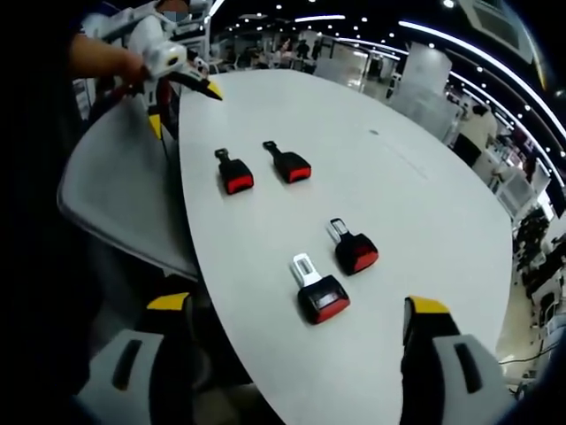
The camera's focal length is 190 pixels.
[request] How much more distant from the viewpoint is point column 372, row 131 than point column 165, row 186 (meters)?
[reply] Approx. 0.269 meters
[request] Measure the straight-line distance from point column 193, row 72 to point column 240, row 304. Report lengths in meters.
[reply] Approx. 0.424 meters
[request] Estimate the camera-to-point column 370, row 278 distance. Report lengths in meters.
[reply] Approx. 0.243 meters
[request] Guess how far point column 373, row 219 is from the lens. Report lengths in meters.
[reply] Approx. 0.313 meters
